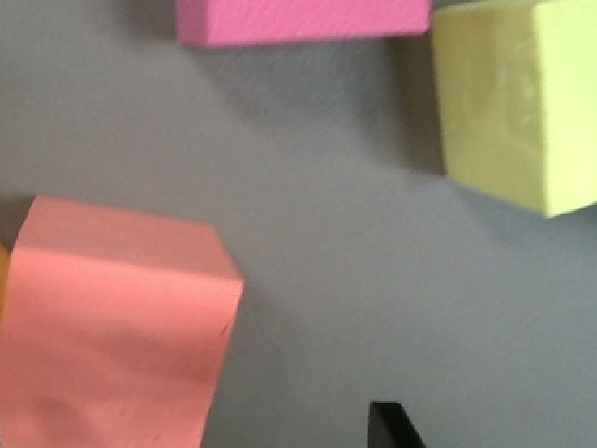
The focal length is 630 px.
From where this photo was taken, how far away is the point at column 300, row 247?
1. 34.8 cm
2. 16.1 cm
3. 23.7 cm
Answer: 3.
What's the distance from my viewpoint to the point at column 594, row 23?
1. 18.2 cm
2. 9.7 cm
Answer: 1.
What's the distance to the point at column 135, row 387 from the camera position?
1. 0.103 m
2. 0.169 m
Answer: 2.
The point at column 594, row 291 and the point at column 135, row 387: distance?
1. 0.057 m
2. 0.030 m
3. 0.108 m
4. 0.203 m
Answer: 4.
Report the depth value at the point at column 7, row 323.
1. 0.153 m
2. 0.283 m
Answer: 1.
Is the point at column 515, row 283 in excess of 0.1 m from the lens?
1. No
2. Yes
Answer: 2.
